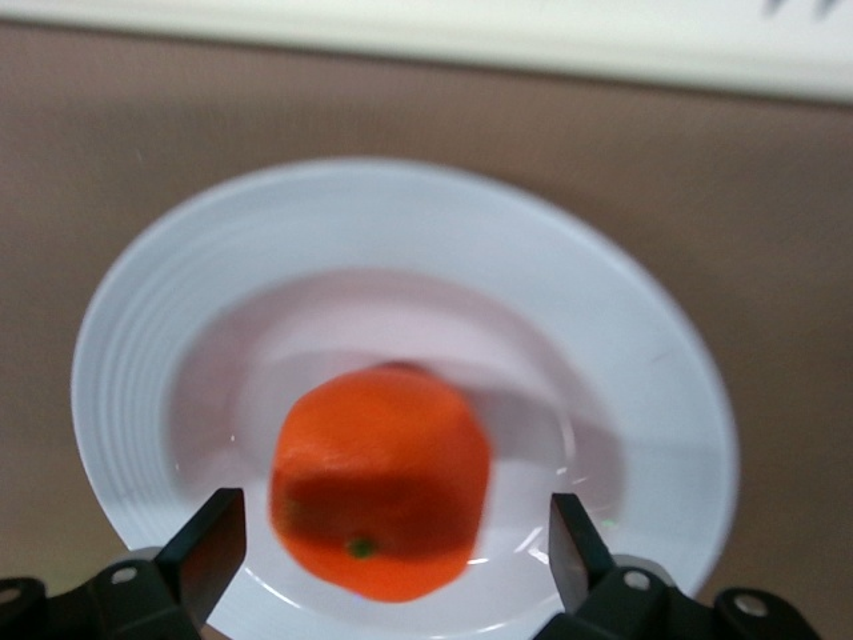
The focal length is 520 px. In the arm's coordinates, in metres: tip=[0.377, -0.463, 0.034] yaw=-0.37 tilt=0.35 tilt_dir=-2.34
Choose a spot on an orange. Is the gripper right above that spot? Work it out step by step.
Orange: pixel (377, 483)
Spot straight below the gripper: (398, 521)
Offset right in the picture: about -0.001 m
Offset up in the picture: about 0.028 m
Picture right, in the arm's axes = (cos(yaw), sin(yaw)) = (cos(-0.37), sin(-0.37)) = (0.932, -0.362)
Picture up, in the arm's axes = (-sin(yaw), cos(yaw)) = (0.362, 0.932)
Move = offset right * picture right + offset up * picture up = -0.001 * (0.932, -0.362) + 0.028 * (0.362, 0.932) = (0.009, 0.026) m
Target = tip + move = (0.377, -0.463) + (0.009, 0.026) = (0.386, -0.437) m
Distance to move = sqrt(0.009^2 + 0.026^2) = 0.028 m
Lined up (within 0.02 m)? 0.028 >= 0.02, so no
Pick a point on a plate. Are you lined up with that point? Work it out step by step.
Plate: pixel (295, 276)
Spot straight below the gripper: (398, 521)
Offset right in the picture: about -0.030 m
Offset up in the picture: about 0.076 m
Picture right, in the arm's axes = (cos(yaw), sin(yaw)) = (cos(-0.37), sin(-0.37)) = (0.932, -0.362)
Picture up, in the arm's axes = (-sin(yaw), cos(yaw)) = (0.362, 0.932)
Move = offset right * picture right + offset up * picture up = -0.030 * (0.932, -0.362) + 0.076 * (0.362, 0.932) = (0.000, 0.082) m
Target = tip + move = (0.377, -0.463) + (0.000, 0.082) = (0.377, -0.381) m
Distance to move = sqrt(0.000^2 + 0.082^2) = 0.082 m
Lined up (within 0.02 m)? 0.082 >= 0.02, so no
